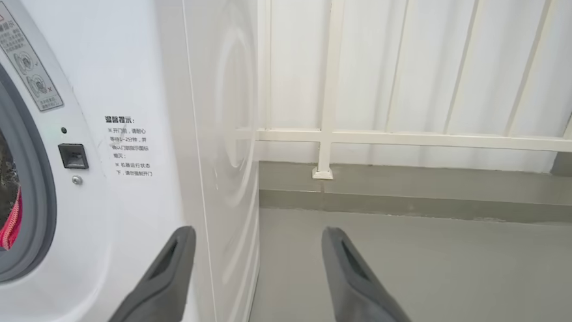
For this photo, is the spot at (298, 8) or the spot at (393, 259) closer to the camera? spot at (393, 259)
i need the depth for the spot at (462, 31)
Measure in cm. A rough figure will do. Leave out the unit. 119
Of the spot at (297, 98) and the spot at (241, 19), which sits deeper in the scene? spot at (297, 98)
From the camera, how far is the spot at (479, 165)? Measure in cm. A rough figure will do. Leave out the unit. 135
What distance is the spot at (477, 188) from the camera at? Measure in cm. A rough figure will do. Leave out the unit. 119
